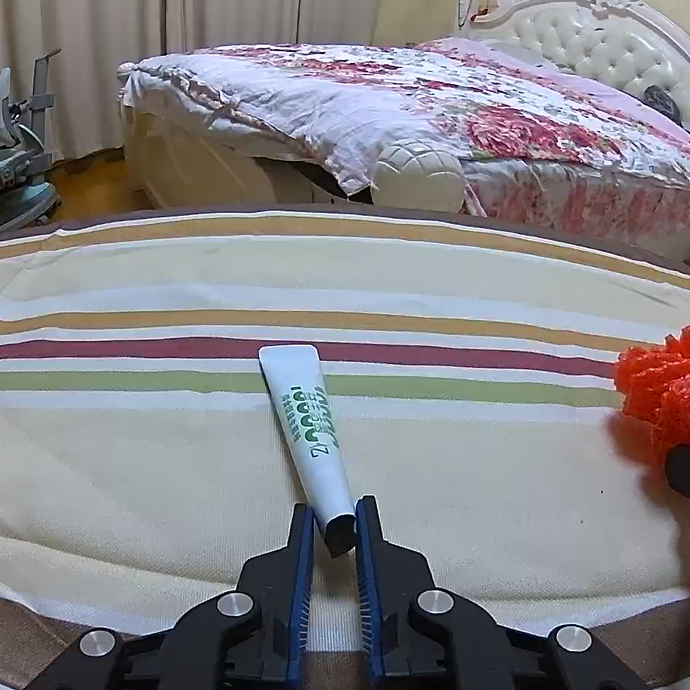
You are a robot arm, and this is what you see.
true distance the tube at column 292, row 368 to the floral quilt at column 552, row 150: 61.8 centimeters
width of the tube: 1.5 centimeters
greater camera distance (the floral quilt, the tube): the floral quilt
